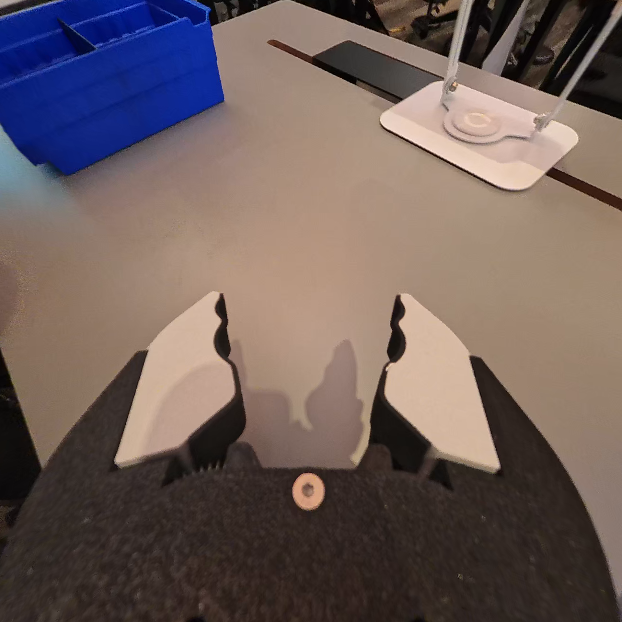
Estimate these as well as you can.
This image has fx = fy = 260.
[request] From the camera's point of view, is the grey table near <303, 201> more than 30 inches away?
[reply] No.
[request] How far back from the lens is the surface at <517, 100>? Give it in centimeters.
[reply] About 39.4 centimeters.
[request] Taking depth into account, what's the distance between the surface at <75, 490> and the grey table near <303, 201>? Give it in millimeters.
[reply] About 319 millimeters.
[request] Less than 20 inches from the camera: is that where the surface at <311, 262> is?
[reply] Yes.
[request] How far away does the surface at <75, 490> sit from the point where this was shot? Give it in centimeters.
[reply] About 5.2 centimeters.
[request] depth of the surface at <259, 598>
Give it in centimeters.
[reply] About 3.8 centimeters.
